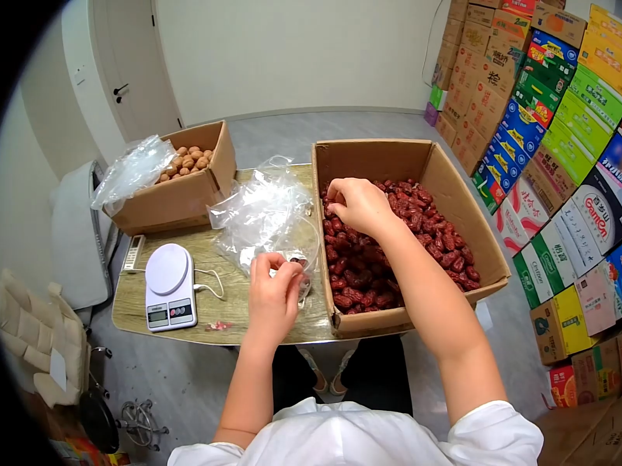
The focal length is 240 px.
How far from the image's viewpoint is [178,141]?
62.7 centimetres

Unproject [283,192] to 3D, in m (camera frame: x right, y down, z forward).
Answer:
(-0.074, -0.106, 0.625)

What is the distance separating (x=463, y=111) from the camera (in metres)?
1.628

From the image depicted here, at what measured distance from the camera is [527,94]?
864 millimetres

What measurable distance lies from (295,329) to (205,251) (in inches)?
12.34

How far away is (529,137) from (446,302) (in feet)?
5.134

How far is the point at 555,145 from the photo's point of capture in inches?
29.19

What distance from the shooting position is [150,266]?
1.682ft

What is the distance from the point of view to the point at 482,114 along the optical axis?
1377 mm

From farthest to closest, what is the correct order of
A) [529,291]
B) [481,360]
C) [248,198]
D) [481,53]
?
[481,53] > [529,291] > [248,198] > [481,360]

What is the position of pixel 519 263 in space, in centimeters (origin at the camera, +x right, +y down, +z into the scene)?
(137.9, 21.0, 113.9)

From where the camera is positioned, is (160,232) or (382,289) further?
(160,232)

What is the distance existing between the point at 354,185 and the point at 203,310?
43.6cm

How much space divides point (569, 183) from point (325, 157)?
131.3 cm

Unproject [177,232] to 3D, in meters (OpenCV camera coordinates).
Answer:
(-0.397, -0.003, 0.628)

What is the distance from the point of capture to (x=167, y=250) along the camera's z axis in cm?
54.2

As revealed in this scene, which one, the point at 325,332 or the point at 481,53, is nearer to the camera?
the point at 325,332

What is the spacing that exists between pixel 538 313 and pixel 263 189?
1.611 metres

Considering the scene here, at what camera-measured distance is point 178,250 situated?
21.43 inches

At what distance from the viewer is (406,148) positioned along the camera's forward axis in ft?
1.906

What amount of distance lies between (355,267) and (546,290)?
4.369 ft

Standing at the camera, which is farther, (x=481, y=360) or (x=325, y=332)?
(x=325, y=332)

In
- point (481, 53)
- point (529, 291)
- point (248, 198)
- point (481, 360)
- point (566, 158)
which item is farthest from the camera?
point (481, 53)
